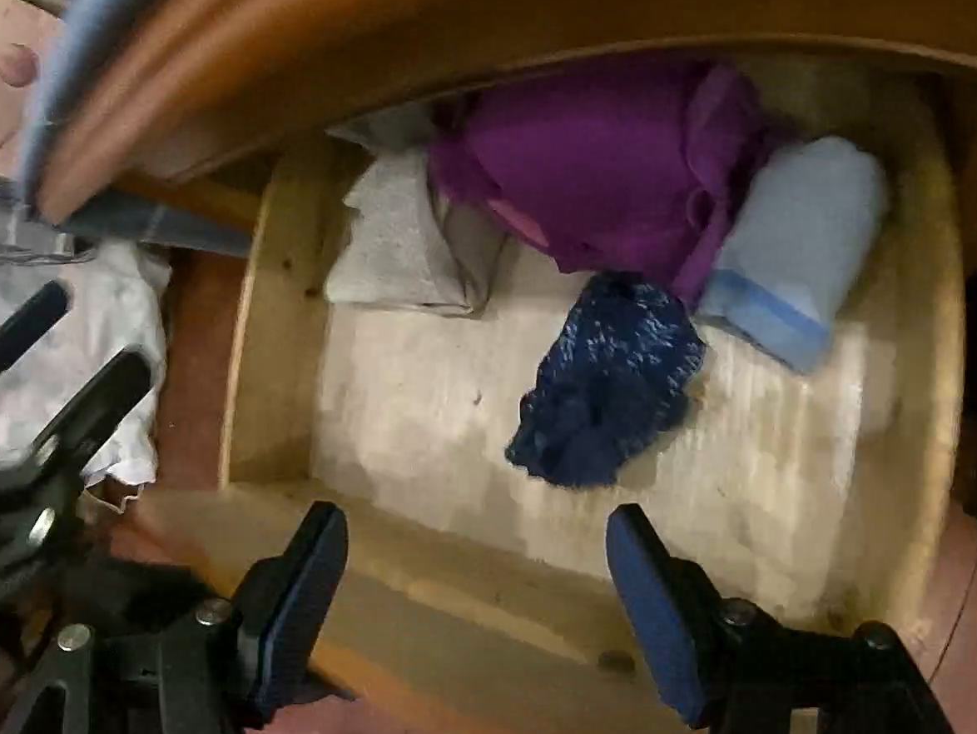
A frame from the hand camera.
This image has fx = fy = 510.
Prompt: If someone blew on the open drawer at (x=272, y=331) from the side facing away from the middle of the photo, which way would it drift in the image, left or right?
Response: right

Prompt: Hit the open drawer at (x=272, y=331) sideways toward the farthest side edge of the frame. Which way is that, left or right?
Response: right

